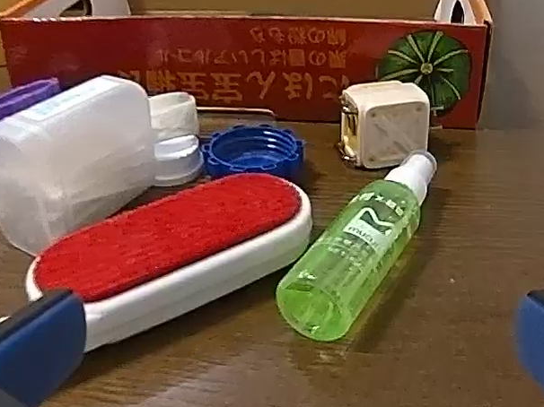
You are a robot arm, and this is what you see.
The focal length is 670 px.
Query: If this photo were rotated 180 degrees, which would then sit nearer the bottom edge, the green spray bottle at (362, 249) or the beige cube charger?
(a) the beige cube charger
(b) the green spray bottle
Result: (a) the beige cube charger
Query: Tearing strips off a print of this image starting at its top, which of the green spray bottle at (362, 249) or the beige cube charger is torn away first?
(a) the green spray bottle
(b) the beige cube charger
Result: (b) the beige cube charger
